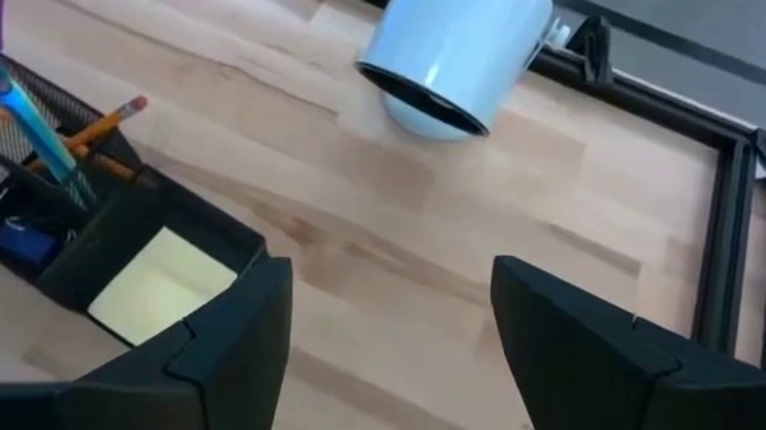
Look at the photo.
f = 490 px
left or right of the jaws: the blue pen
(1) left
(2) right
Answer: 1
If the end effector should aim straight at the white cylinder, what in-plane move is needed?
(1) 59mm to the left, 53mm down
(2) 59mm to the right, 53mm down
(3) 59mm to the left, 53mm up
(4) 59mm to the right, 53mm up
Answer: 4
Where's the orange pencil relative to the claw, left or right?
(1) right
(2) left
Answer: 2
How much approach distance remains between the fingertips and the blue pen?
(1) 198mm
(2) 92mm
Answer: 1
